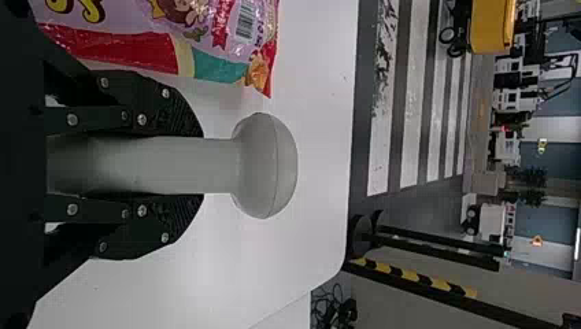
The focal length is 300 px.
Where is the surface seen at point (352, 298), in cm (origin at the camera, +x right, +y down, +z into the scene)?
(43.0, 100.8, 221.3)

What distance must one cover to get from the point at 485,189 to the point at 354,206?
4.546 metres

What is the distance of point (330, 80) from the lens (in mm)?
432

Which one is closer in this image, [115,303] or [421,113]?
[115,303]

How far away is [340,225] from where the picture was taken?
486mm

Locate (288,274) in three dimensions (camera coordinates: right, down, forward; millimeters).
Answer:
(-9, 147, 390)

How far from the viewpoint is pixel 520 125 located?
773.1 cm

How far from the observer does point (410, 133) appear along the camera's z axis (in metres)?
3.011

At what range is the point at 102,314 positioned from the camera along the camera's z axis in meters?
0.220

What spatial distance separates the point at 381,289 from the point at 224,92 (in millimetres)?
2156

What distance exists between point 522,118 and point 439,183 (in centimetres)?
606.5

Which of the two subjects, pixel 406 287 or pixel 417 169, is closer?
pixel 406 287

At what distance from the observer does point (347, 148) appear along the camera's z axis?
487mm

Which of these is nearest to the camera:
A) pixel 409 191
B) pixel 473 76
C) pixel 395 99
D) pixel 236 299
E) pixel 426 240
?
pixel 236 299

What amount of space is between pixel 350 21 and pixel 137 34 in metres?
0.357

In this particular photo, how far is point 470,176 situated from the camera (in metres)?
5.643

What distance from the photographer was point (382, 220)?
2.579 meters

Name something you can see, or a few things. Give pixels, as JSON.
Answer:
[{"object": "scanner", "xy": [265, 165]}]
